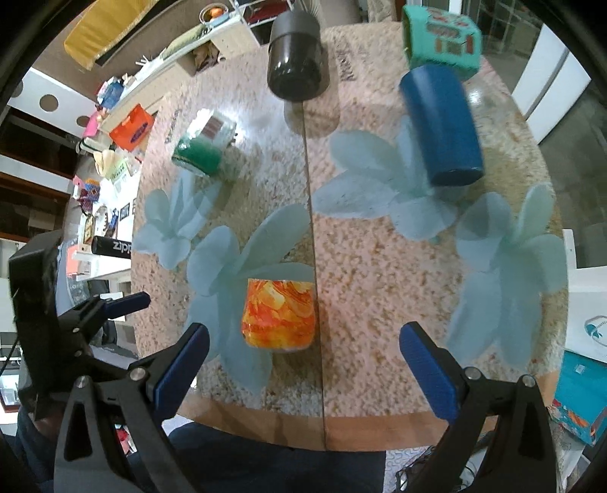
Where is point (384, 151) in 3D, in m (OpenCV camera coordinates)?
(0.087, -0.118, 0.229)

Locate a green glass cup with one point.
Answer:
[203, 146]

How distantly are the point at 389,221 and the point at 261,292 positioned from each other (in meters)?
0.141

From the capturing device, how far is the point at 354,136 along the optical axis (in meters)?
0.240

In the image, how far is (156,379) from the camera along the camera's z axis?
63mm

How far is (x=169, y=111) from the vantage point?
1.154 ft

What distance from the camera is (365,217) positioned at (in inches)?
9.02

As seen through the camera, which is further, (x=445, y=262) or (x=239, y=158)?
(x=239, y=158)

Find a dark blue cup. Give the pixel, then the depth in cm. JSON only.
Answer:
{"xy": [442, 125], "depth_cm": 15.8}

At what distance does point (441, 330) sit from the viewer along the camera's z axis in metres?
0.197

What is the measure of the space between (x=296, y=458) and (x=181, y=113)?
1.908ft

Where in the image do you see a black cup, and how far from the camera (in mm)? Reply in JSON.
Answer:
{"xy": [298, 65], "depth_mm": 199}

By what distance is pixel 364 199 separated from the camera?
231 millimetres

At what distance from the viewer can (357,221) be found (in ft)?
0.757

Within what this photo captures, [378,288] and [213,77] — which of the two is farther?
[213,77]

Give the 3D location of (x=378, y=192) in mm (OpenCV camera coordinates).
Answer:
(76, -69, 227)

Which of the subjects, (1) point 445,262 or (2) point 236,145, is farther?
(2) point 236,145

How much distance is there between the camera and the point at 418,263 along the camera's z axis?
0.690 ft

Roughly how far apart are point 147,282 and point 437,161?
16.32 inches

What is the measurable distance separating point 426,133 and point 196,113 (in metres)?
0.369
